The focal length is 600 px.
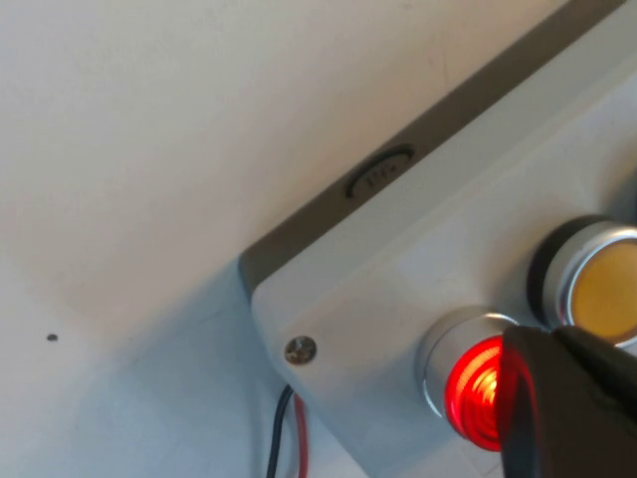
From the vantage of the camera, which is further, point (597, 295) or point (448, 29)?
point (448, 29)

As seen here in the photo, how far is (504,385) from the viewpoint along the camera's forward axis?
11.3 centimetres

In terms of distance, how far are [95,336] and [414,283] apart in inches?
4.01

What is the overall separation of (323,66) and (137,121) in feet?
0.18

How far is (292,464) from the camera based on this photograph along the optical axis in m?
0.22

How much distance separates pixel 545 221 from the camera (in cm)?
13.4

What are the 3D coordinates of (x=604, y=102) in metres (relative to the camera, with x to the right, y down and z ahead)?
(0.061, -0.031, 0.130)

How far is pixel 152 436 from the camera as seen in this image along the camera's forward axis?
0.20 m

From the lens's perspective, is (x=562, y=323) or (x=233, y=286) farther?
(x=233, y=286)

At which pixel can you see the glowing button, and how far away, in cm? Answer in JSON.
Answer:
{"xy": [476, 392], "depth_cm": 12.5}

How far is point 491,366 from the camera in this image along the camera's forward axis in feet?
0.41

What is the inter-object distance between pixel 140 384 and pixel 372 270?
97 mm

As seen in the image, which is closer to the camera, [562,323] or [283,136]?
[562,323]

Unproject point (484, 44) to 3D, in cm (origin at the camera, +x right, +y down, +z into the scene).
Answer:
(4.8, -5.9, 17.9)

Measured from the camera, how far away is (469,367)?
0.12 m

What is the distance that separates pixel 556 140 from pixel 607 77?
18mm

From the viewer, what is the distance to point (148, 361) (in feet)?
0.61

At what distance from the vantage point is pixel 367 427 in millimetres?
140
